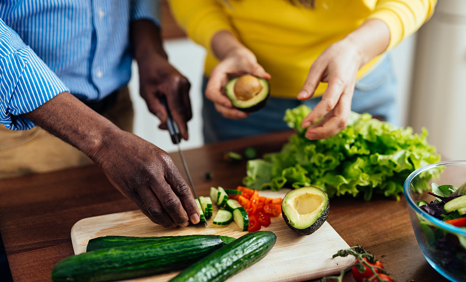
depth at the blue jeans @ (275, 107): 1.291 metres
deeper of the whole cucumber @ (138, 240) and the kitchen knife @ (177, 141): the kitchen knife
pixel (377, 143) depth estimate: 1.056 metres
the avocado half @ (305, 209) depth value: 0.957 metres
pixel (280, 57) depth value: 1.212 metres
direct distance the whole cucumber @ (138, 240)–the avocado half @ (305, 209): 0.247 metres
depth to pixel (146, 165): 0.907 metres
